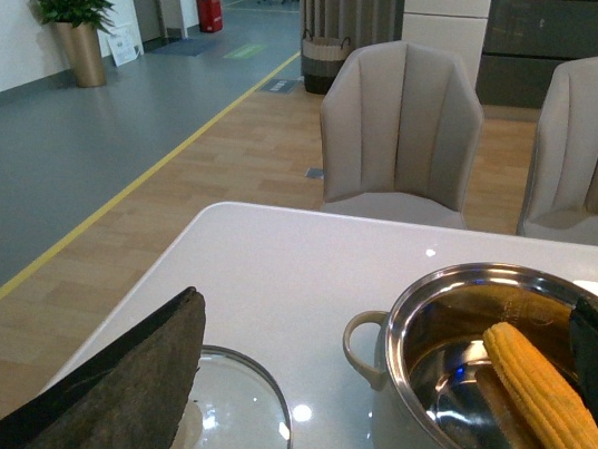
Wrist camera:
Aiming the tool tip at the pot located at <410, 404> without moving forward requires 3.9 cm right and 20.8 cm down.
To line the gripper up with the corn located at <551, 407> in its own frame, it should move 16.5 cm right and 25.6 cm down.
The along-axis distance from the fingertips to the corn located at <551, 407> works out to 16.1 cm.
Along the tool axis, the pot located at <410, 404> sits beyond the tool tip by 12.9 cm.
